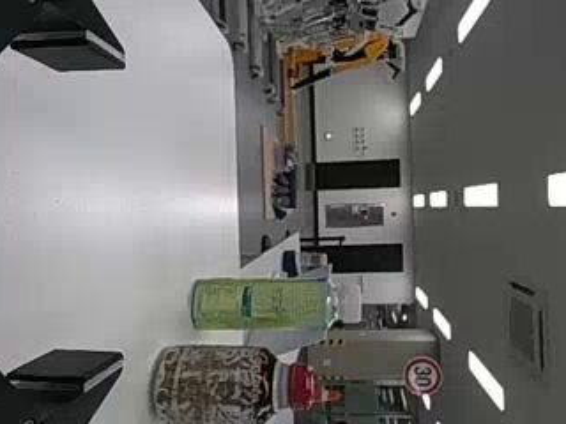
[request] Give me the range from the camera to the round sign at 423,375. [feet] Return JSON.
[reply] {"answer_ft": 14.9}
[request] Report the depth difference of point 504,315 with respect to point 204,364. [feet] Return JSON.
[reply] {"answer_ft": 13.1}
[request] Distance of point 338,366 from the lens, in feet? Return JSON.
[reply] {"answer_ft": 26.6}
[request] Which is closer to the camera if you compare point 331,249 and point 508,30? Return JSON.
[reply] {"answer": "point 508,30"}
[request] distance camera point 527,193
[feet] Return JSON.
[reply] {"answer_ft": 12.1}
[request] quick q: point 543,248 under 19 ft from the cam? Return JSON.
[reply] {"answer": true}
